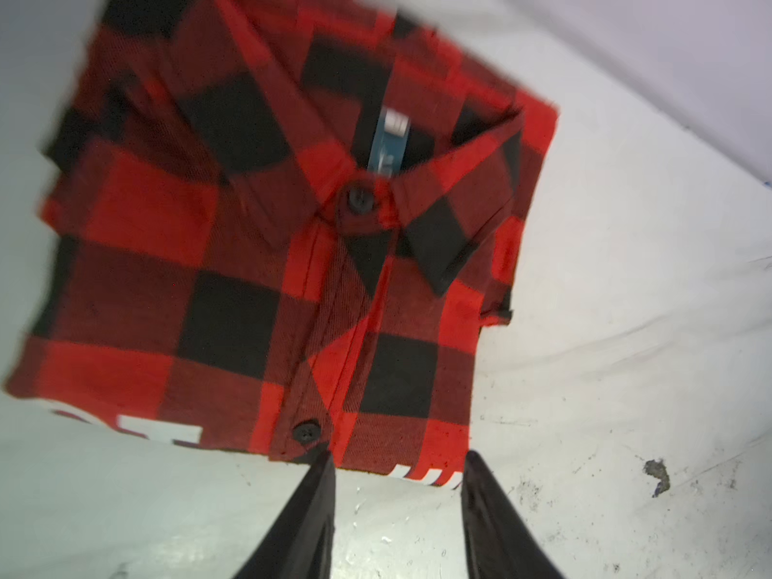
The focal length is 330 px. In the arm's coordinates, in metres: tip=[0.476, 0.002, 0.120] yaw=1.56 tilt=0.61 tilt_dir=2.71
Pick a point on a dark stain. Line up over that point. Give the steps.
Dark stain: at (653, 469)
Where the gripper would land: (363, 410)
Offset right in the image ≈ 0.241 m
Offset up in the image ≈ -0.073 m
Image right, in the arm's axes = (cos(yaw), sin(yaw)) = (cos(1.56), sin(1.56)) = (0.011, 1.000)
Image up, in the arm's axes = (-sin(yaw), cos(yaw)) = (-1.000, 0.011)
Move = offset right × image right + offset up × image up = 0.241 × (0.011, 1.000) + (-0.073) × (-1.000, 0.011) = (0.076, 0.240) m
Target = tip + move = (0.476, 0.002) + (0.076, 0.240) = (0.552, 0.242) m
Distance to move = √(0.076² + 0.240²) = 0.252 m
Lined up to begin with (within 0.02 m)? 0.252 ≥ 0.02, so no
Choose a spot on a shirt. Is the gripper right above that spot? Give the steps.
Shirt: at (277, 292)
Where the gripper would land: (363, 410)
Offset right in the image ≈ -0.040 m
Offset up in the image ≈ 0.052 m
Image right, in the arm's axes = (cos(yaw), sin(yaw)) = (cos(1.56), sin(1.56)) = (0.011, 1.000)
Image up, in the arm's axes = (-sin(yaw), cos(yaw)) = (-1.000, 0.011)
Move = offset right × image right + offset up × image up = -0.040 × (0.011, 1.000) + 0.052 × (-1.000, 0.011) = (-0.052, -0.039) m
Target = tip + move = (0.476, 0.002) + (-0.052, -0.039) = (0.424, -0.037) m
Distance to move = √((-0.052)² + (-0.039)²) = 0.065 m
Lined up (within 0.02 m)? 0.065 ≥ 0.02, so no
